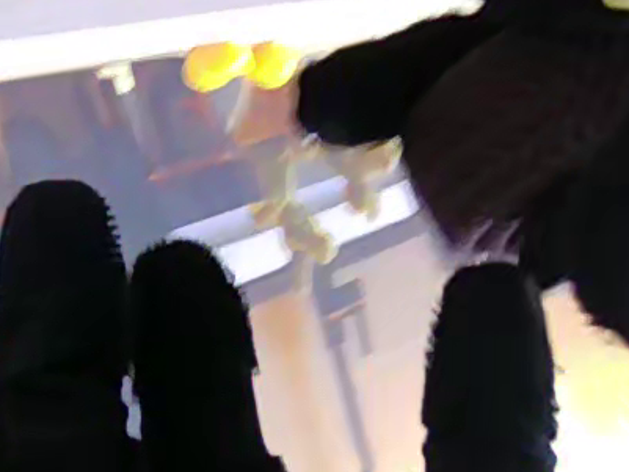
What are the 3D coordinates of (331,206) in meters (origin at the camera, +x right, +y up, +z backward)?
(0.010, 0.020, -0.607)

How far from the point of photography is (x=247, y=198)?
553mm

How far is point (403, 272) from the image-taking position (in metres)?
0.65

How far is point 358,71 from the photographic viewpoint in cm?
18.6

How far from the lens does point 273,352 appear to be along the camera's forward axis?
54.9 centimetres

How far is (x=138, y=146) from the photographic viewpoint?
0.50m

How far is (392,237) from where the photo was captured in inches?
25.57

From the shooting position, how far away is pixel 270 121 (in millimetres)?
580

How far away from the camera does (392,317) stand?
2.090 ft

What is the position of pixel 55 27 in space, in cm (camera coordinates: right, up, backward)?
(-14.5, 11.6, -47.3)

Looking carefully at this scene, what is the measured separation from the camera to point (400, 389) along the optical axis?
0.63 meters
